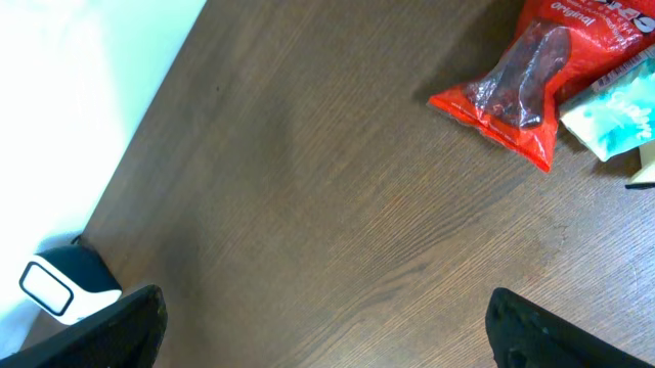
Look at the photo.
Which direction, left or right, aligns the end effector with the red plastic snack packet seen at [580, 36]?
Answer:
right
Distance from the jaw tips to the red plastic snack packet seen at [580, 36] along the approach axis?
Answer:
approx. 17.7 centimetres
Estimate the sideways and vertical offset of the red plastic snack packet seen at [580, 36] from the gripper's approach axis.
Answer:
17.5 centimetres to the right, 6.9 centimetres up
